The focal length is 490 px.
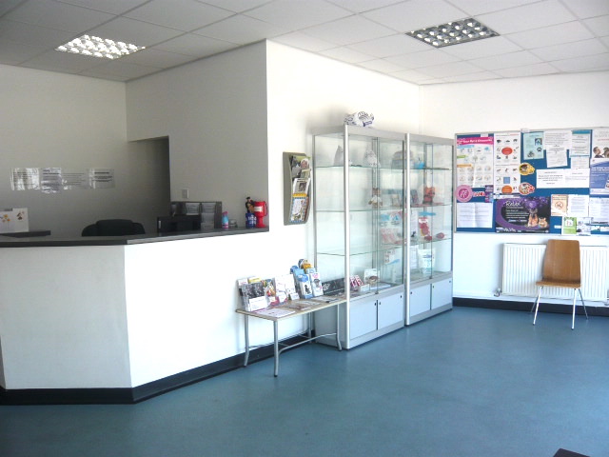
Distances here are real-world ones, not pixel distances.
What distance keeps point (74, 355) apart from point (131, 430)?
844 mm

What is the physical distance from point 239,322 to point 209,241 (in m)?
0.82

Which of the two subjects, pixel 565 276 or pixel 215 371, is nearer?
pixel 215 371

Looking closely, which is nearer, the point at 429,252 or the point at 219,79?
the point at 219,79

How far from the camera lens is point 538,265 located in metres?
6.19

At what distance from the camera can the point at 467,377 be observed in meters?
4.14

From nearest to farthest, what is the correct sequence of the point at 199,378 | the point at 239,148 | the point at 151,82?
the point at 199,378 → the point at 239,148 → the point at 151,82

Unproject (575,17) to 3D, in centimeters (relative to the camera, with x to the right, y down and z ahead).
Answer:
(226, -176, 411)

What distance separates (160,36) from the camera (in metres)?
4.43

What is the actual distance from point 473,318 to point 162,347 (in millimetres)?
3866

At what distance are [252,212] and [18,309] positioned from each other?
2.08 m

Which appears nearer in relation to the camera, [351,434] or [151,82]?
[351,434]

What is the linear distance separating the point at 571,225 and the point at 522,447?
13.0 feet

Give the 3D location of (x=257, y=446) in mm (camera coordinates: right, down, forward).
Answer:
(-292, 1346, 3047)

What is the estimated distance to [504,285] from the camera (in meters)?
6.39

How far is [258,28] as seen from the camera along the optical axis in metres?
4.24

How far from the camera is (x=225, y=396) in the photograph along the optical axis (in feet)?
12.5

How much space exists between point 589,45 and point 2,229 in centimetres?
635

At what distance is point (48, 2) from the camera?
3650mm

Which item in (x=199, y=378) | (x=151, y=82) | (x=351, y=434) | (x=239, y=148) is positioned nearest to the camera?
(x=351, y=434)

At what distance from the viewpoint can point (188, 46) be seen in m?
4.75

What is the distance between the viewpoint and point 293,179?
4789 millimetres

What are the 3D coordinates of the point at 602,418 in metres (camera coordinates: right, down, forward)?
(2.05, 1.31, 3.39)
